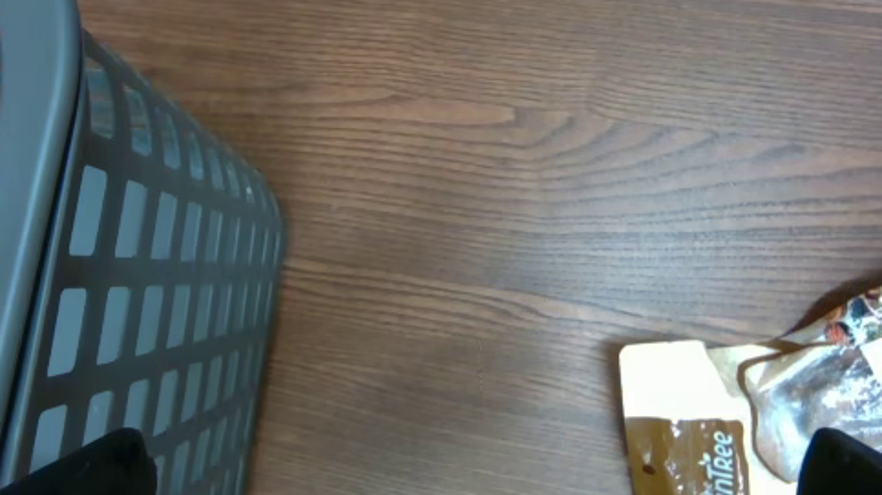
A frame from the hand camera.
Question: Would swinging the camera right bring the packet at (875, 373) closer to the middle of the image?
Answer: Yes.

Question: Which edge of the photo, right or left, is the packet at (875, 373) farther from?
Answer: Left.

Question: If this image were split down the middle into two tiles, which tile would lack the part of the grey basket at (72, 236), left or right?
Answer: Right.

